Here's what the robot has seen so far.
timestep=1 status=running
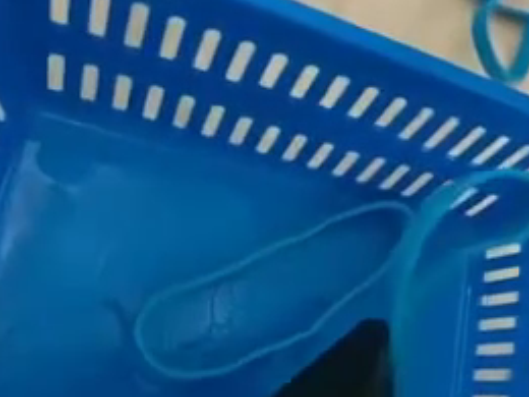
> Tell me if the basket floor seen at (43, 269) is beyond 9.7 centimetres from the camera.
Yes.
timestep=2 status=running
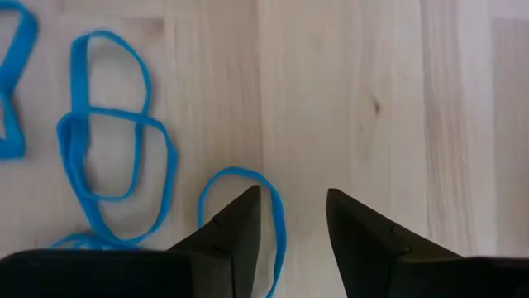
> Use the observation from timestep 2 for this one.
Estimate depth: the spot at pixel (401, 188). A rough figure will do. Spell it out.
Fifteen centimetres.
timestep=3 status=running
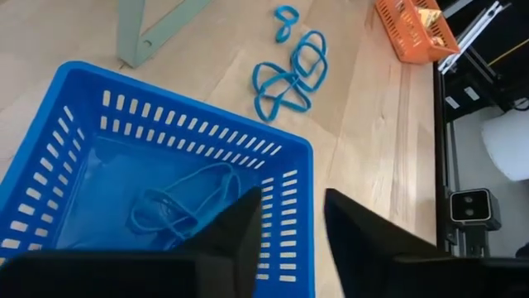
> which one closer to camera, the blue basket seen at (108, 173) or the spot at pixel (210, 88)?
The blue basket seen at (108, 173).
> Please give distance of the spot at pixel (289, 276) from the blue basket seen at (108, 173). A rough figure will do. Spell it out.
Fourteen centimetres.
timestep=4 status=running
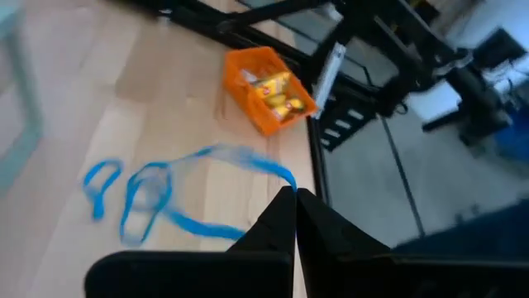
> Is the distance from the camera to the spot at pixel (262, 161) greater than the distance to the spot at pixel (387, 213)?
No.
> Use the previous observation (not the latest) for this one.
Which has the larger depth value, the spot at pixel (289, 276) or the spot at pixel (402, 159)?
The spot at pixel (402, 159).
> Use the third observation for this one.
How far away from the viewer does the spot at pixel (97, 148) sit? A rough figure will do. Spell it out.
Eighteen centimetres.
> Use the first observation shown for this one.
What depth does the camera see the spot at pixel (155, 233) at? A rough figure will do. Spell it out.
Seventeen centimetres.
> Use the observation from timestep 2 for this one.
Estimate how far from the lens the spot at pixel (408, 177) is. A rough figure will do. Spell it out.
Fifteen centimetres.
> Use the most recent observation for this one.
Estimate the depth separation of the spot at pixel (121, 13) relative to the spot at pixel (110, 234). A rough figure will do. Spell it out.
Seventeen centimetres.
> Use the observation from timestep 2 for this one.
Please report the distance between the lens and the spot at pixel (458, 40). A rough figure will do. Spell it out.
Fifteen centimetres.
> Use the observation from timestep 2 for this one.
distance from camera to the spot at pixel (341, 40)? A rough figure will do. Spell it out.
Fourteen centimetres.
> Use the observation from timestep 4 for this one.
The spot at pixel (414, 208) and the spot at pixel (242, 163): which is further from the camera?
The spot at pixel (414, 208).
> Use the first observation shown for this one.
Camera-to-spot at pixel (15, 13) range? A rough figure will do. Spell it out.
Fourteen centimetres.
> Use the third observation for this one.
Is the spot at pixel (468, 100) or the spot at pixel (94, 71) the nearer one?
The spot at pixel (94, 71).
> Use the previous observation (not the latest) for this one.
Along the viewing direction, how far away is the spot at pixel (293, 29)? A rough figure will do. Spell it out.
Thirty-four centimetres.
